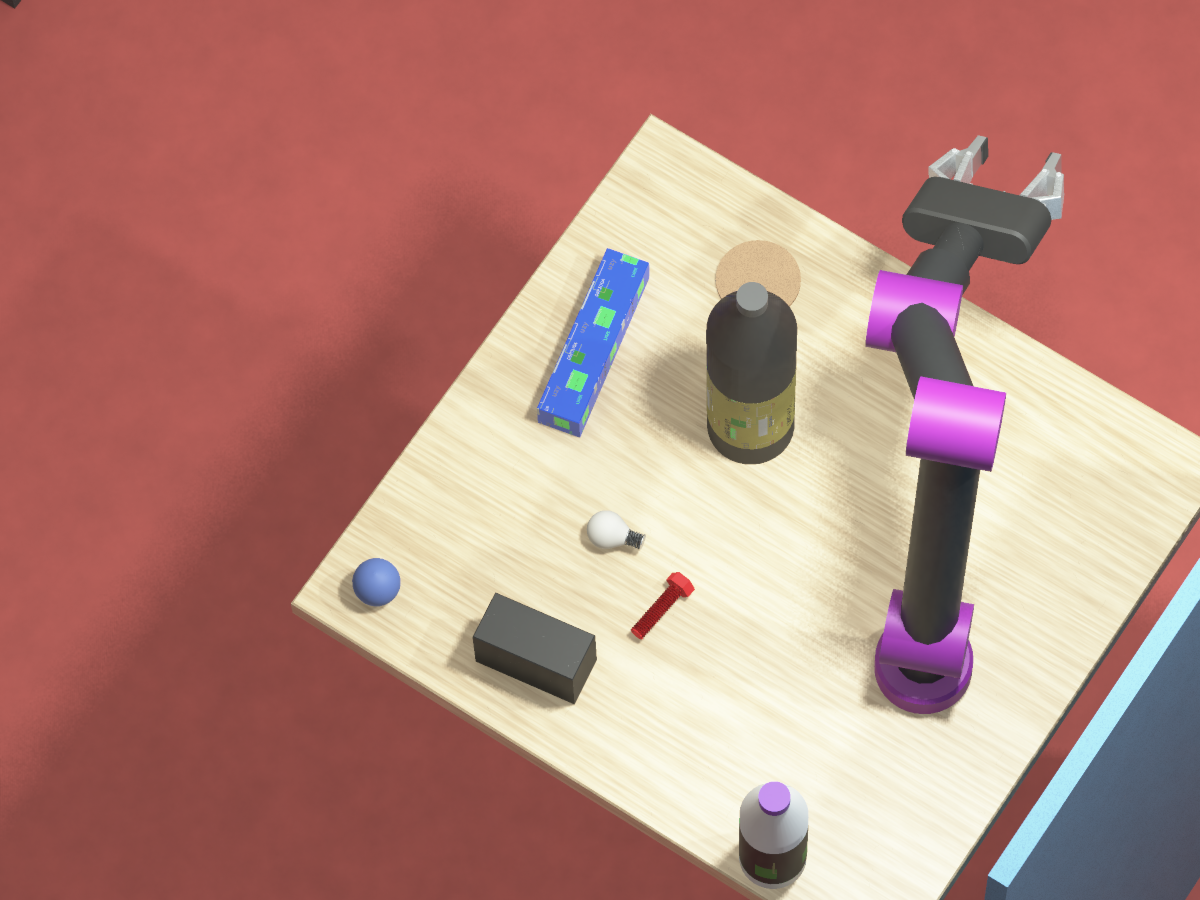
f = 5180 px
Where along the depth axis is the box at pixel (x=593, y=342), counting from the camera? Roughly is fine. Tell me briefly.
The depth of the box at pixel (x=593, y=342) is 5.2 m.

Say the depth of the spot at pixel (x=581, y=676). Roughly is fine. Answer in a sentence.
As far as I can tell, the spot at pixel (x=581, y=676) is 5.1 m from the camera.

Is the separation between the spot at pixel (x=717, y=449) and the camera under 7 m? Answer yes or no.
Yes

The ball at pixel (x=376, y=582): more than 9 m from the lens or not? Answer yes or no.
No

